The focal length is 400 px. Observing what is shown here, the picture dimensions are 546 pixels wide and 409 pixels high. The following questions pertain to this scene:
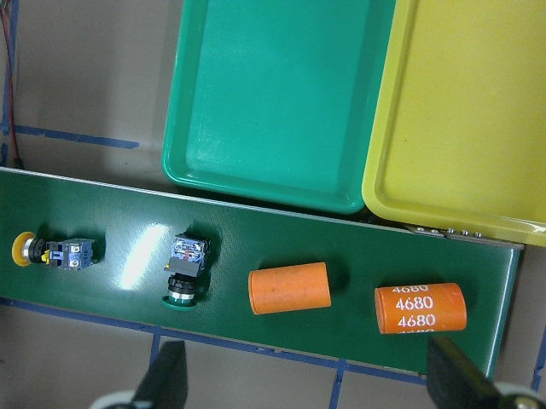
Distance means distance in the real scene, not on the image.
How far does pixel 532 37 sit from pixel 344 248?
0.325m

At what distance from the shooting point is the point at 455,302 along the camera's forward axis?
0.397 m

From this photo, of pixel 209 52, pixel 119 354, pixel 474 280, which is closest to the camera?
pixel 474 280

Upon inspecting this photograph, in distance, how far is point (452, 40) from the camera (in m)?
0.457

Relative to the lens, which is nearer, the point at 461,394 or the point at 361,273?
the point at 461,394

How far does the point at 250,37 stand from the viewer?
0.479 metres

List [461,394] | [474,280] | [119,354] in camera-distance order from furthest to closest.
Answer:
1. [119,354]
2. [474,280]
3. [461,394]

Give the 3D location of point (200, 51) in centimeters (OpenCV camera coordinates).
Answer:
(-9.0, -18.7, 48.5)

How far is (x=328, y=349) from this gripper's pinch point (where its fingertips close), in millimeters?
298

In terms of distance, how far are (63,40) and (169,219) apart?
0.282 metres

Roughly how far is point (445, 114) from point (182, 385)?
0.434 metres

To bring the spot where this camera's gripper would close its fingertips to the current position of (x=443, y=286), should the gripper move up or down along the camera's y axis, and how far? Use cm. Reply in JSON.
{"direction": "down", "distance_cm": 2.7}

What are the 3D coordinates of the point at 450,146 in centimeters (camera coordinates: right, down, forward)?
(20.8, -6.9, 46.8)

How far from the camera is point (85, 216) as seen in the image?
0.443 metres

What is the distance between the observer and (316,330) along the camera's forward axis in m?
0.435

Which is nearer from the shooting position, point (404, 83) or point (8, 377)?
point (404, 83)

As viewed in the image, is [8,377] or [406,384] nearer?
[406,384]

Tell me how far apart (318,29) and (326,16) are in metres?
0.017

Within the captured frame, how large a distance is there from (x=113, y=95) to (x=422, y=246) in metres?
0.414

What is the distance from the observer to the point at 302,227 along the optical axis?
1.396 feet

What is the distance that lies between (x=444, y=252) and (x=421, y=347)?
106 mm

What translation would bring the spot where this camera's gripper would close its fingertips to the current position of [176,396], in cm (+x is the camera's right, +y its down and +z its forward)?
(-4.4, 0.6, -2.9)

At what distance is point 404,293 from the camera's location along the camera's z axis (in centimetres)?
40.4

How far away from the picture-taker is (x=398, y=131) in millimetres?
472

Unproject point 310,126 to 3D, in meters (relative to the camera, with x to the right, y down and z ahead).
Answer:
(0.043, -0.095, 0.483)

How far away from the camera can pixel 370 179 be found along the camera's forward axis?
453 mm

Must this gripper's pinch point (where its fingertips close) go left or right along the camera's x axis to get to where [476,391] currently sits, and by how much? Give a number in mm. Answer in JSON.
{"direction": "right", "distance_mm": 44}
